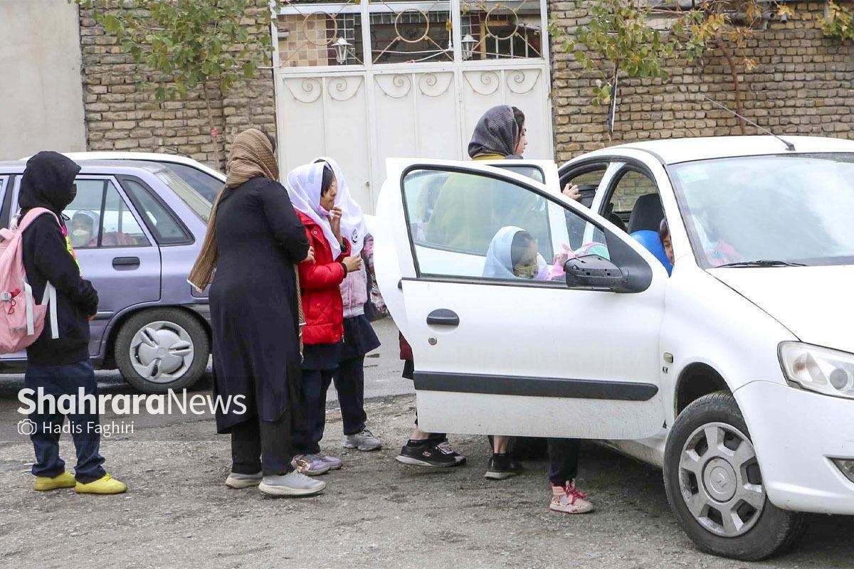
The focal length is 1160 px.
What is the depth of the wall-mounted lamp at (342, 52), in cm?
1400.8
